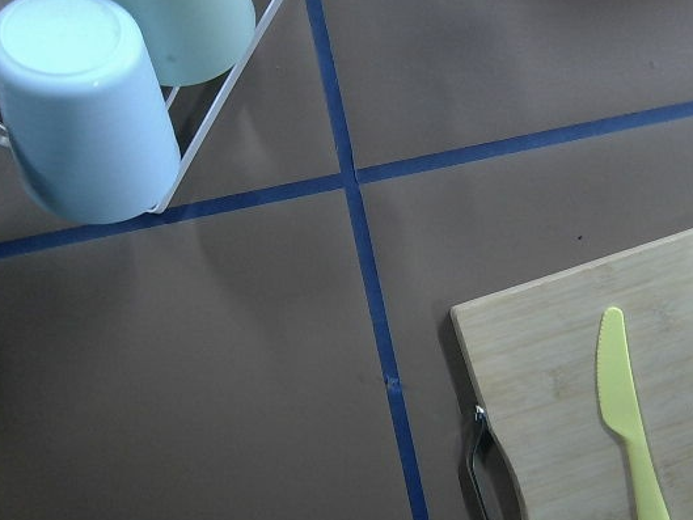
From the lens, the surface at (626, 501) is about 37.0 centimeters away.
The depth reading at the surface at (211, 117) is 38.7 centimeters.
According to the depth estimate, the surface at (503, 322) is 37.4 centimeters from the camera.
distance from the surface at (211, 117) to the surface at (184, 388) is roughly 17.2 centimeters
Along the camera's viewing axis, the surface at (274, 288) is 38.8 centimeters out.
